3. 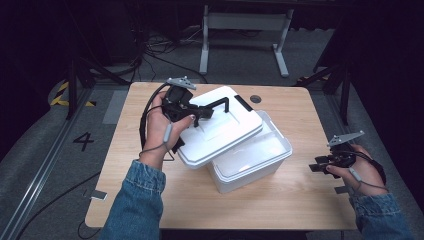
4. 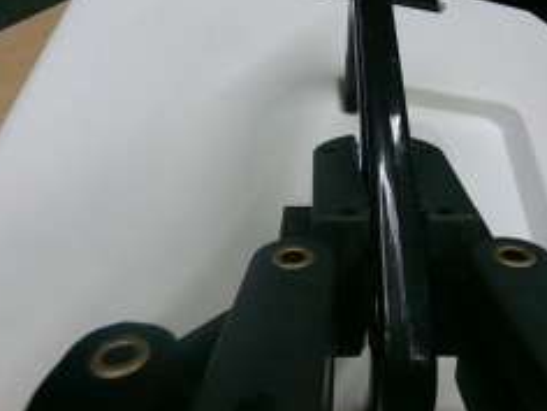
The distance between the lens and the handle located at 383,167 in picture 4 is 9.1 cm.
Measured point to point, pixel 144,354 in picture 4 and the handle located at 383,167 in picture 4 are 5.1 cm apart.
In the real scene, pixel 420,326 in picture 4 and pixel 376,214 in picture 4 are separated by 2.1 cm, point to point.
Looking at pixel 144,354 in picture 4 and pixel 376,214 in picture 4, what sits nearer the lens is pixel 144,354 in picture 4.
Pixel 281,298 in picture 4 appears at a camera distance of 7.0 cm.
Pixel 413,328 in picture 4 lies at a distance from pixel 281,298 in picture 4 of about 2.1 cm.
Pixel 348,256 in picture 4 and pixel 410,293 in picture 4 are 1.3 cm apart.
